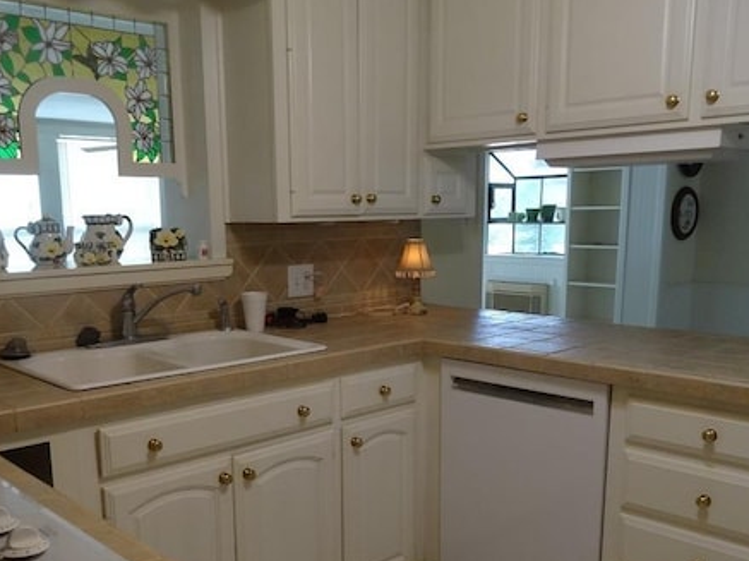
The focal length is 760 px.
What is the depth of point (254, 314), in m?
2.59
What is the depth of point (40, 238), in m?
2.28
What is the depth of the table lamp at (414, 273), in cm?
287.5
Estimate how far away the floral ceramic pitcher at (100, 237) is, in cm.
235.7
